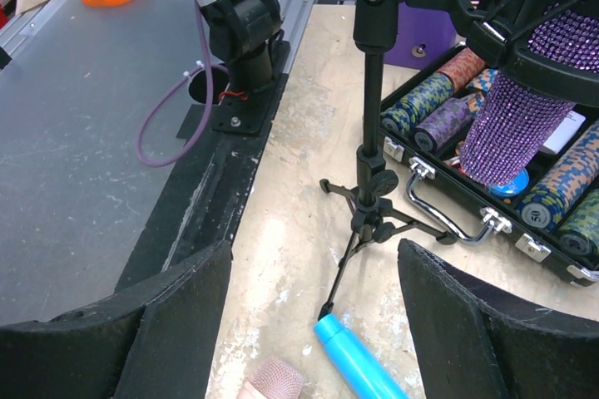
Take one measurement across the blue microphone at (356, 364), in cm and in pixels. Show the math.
Real size ≈ 3.1 cm
Endpoints: (343, 376), (370, 353)
Size in the image = sqrt((370 - 343)^2 + (376 - 353)^2) = 35 px
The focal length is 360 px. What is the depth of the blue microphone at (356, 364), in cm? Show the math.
Depth = focal length * real size / size in the image = 360 * 3.1 / 35 = 31.9 cm
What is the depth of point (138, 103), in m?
0.546
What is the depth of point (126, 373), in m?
0.073
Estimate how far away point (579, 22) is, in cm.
11.8
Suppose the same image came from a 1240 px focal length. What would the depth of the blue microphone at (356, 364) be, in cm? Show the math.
Depth = focal length * real size / size in the image = 1240 * 3.1 / 35 = 109.8 cm
